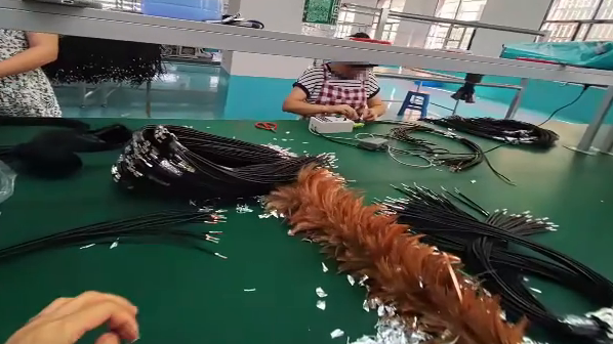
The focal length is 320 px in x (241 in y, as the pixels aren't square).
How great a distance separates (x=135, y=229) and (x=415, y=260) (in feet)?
1.500

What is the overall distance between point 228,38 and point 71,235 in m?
0.494

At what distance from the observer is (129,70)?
1.685m

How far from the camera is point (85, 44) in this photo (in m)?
1.406

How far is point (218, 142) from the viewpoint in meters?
0.862

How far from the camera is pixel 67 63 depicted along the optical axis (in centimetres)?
156.9

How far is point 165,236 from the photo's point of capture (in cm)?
59.7

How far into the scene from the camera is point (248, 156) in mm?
893

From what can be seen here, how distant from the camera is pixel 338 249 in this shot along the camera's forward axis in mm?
586

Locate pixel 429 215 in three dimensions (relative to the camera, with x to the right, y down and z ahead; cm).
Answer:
(26.0, 11.1, 75.6)

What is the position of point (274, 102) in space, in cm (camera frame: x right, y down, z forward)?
(-26.4, -73.0, 246.7)

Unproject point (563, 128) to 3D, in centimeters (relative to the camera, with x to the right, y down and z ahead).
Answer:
(140.9, -32.5, 178.3)

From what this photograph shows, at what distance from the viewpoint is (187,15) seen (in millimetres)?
404

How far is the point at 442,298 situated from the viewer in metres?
0.503
